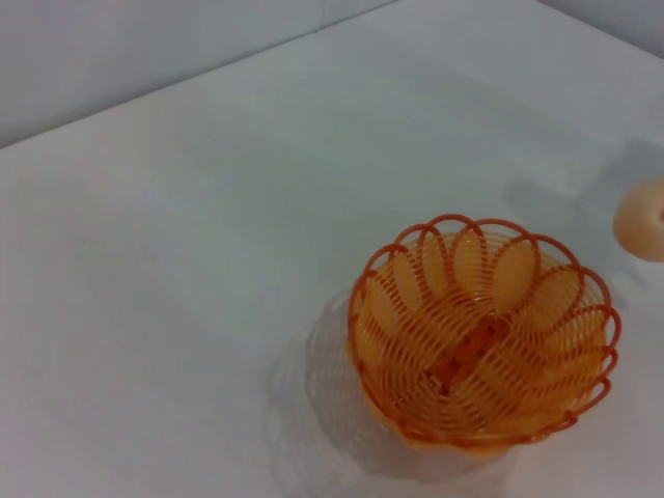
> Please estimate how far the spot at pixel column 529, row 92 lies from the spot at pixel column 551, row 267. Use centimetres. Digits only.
25.1
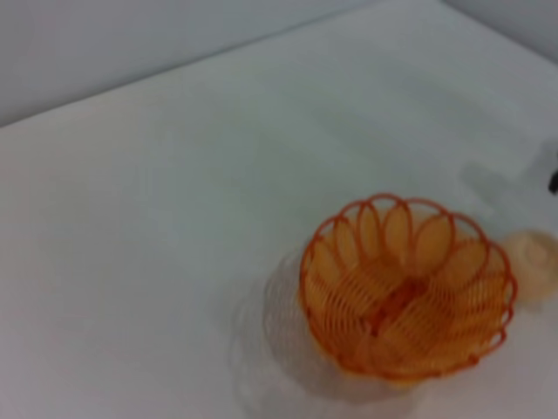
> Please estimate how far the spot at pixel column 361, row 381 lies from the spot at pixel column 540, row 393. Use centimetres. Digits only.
12.8
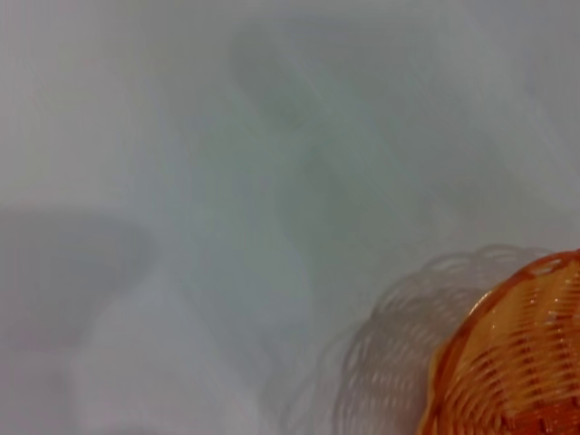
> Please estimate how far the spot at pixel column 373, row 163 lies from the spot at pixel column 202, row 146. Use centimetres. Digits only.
8.5
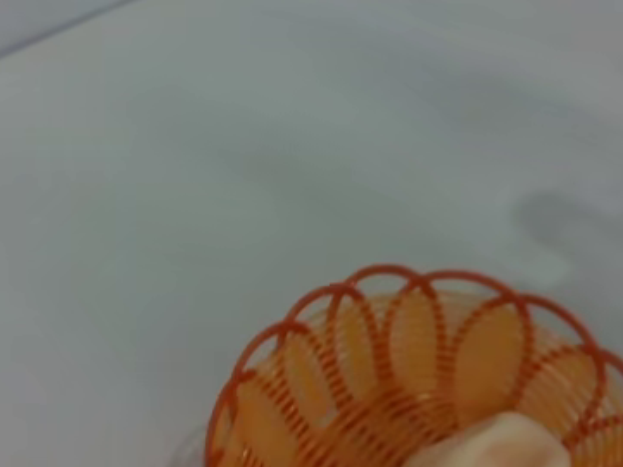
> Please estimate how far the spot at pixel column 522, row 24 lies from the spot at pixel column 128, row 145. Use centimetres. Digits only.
38.1
